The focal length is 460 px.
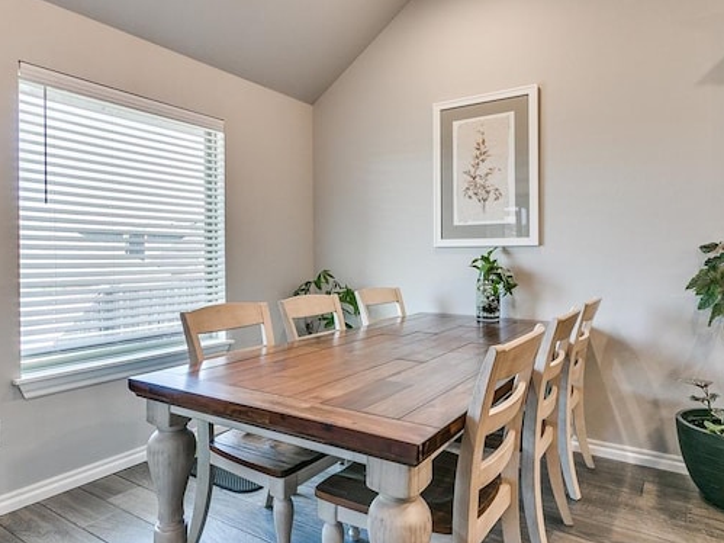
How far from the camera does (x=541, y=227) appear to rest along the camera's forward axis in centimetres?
282

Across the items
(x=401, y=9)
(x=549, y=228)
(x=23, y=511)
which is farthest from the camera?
(x=401, y=9)

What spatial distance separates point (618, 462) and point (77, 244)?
313 cm

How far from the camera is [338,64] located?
3.53m

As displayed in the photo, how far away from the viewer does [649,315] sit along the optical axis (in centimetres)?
252

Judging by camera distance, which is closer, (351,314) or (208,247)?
(208,247)

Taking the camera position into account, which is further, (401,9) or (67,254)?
(401,9)

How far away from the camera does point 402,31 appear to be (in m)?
3.34

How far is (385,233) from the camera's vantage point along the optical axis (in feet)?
11.4

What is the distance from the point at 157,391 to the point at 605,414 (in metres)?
2.41

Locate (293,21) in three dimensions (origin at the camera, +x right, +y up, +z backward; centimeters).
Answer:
(-44, 165, -301)

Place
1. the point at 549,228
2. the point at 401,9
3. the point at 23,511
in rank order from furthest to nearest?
the point at 401,9, the point at 549,228, the point at 23,511

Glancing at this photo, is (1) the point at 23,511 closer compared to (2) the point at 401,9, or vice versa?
(1) the point at 23,511

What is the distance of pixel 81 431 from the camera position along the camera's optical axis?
2.45 meters

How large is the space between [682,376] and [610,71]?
1742mm

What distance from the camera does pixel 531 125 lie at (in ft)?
9.21

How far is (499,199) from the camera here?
9.70 feet

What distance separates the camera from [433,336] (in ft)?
7.37

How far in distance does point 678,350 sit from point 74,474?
318 centimetres

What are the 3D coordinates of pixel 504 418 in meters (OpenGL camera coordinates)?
(0.38, -0.38, -1.22)

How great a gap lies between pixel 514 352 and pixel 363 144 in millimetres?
2710

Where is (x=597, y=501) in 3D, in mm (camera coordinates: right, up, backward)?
(1106, -1076, -2180)

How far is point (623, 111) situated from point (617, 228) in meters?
0.67
